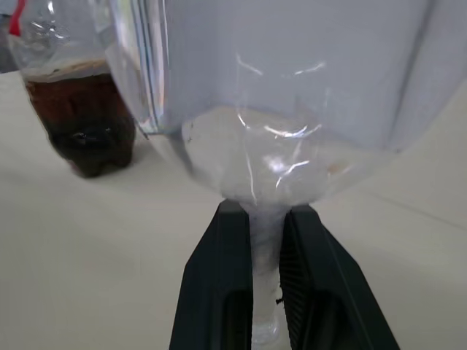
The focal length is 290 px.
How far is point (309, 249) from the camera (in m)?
0.067
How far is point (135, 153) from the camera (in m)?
0.275
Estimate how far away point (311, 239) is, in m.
0.069
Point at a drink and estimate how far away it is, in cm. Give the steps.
Pixel: (82, 111)
Edge pixels: (62, 69), (108, 165)
Size in pixels = sqrt((108 - 62)**2 + (165 - 69)**2) = 106 px
Actual size ~ 8.2 cm
Depth = focal length * actual size / size in pixels = 290 * 8.2 / 106 = 22.4 cm
